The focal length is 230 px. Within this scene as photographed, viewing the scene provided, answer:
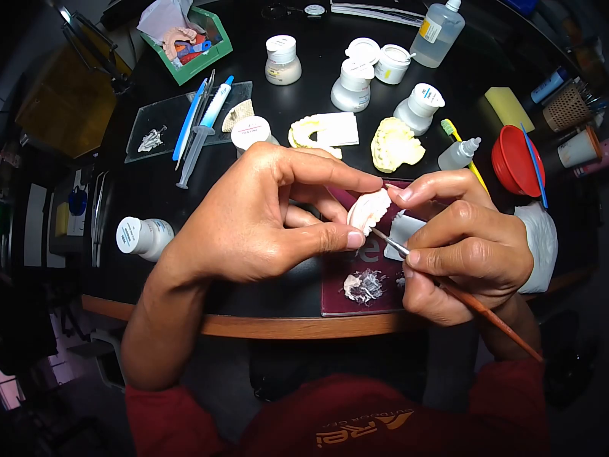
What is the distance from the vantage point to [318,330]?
22.8 centimetres

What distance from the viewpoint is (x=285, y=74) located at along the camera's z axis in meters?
0.260

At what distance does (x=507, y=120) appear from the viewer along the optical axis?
0.251 metres

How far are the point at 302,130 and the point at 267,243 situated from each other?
0.563 ft

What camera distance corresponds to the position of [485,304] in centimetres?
11.4

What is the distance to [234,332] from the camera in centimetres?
22.7

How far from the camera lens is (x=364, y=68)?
21.3 cm

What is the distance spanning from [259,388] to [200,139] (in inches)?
19.22

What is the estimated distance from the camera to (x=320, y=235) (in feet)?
0.477

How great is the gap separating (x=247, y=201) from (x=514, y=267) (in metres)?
0.157

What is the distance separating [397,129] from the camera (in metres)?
0.244

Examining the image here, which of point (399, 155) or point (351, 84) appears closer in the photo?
point (351, 84)

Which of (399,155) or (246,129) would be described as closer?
(246,129)

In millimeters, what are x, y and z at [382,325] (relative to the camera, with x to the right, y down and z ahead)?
(83, 105, 227)

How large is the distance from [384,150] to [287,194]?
134 mm

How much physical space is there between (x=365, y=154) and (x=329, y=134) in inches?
1.90

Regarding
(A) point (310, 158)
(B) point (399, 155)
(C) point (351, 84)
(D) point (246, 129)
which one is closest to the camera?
(A) point (310, 158)

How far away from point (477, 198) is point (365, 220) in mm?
81

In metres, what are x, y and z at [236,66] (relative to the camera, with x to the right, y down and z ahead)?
(-0.117, -0.268, 0.307)

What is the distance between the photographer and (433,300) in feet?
0.418

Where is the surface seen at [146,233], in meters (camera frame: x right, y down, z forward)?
(-0.161, 0.004, 0.198)

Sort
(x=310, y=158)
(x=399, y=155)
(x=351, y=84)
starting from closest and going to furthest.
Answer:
(x=310, y=158), (x=351, y=84), (x=399, y=155)

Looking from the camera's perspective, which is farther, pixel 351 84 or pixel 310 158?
pixel 351 84
